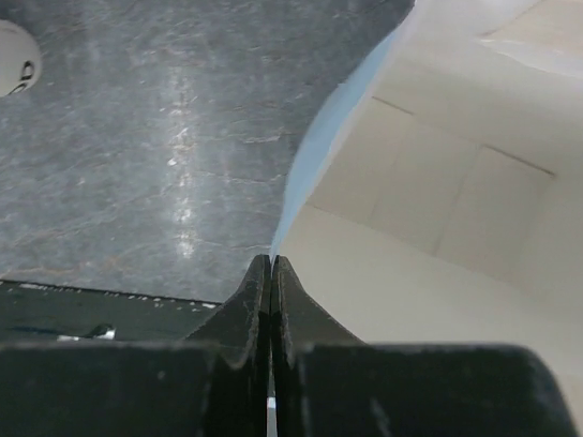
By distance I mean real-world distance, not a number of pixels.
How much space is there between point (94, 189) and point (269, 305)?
37.6 cm

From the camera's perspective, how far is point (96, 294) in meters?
0.459

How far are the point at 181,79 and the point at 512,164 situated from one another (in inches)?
11.48

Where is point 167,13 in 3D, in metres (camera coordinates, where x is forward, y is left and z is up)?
(0.356, 0.109, 0.180)

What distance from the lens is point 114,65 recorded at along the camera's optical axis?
1.230ft

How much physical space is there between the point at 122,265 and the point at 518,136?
15.45 inches

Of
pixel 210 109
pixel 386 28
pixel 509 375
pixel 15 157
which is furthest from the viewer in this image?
pixel 15 157

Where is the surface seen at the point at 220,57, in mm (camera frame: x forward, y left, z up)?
(365, 63, 143)

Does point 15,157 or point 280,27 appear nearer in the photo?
point 280,27

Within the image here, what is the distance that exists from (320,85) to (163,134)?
155 millimetres

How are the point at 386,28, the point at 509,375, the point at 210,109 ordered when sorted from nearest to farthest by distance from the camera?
the point at 509,375, the point at 386,28, the point at 210,109

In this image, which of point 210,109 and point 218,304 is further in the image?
point 218,304

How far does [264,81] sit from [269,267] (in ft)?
0.913

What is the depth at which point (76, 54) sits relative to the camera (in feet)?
1.227

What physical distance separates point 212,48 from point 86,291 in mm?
297

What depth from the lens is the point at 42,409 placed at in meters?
0.031

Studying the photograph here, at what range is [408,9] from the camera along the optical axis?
13.43 inches

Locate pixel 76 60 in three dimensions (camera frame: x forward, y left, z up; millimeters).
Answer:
(376, 200, 147)

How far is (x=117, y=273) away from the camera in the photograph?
1.475 ft

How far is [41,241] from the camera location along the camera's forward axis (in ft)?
1.457

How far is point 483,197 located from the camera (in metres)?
0.347

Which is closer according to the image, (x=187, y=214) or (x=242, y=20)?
(x=242, y=20)

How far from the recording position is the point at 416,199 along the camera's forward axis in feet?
1.160
